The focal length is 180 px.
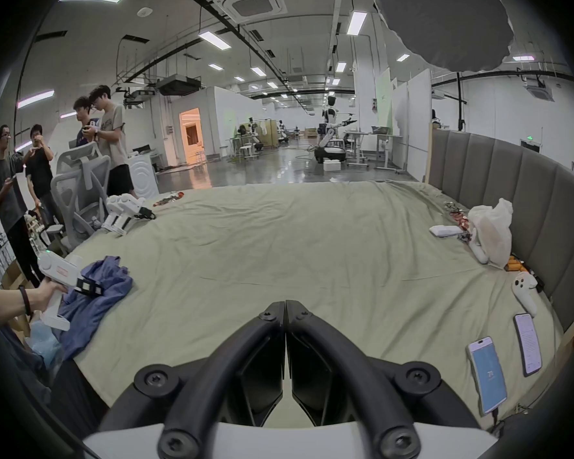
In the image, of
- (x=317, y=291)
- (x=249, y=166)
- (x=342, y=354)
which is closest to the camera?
(x=342, y=354)

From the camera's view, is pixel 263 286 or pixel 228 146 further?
pixel 228 146

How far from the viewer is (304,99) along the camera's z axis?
585.7cm

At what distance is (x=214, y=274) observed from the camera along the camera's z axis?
16.18 inches

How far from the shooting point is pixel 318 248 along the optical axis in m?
0.476

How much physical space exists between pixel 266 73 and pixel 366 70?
12.681 ft

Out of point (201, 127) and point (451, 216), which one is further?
point (201, 127)

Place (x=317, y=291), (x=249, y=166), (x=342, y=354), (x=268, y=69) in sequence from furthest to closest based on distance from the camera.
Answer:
(x=268, y=69)
(x=249, y=166)
(x=317, y=291)
(x=342, y=354)

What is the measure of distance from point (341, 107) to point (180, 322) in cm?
753.4

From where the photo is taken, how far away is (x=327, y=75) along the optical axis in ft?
17.502

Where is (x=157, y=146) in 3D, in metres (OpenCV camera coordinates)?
(-5.228, -3.286, 5.731)

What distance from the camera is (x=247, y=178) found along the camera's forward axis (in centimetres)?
345.1

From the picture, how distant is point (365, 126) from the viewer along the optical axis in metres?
4.598

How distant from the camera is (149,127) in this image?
528.6 centimetres

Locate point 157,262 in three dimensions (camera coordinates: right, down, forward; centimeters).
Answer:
(-38.4, 10.0, 45.7)

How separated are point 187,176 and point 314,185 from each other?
15.795 ft

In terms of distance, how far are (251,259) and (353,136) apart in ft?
13.796

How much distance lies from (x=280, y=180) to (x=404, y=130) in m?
2.546

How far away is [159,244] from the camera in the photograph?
53.9 centimetres

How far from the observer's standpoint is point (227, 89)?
18.909 ft

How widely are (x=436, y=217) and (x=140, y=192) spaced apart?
3.131m

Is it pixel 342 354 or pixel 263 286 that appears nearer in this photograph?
pixel 342 354

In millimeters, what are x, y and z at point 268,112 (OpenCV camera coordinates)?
(-751, -4557, 6246)
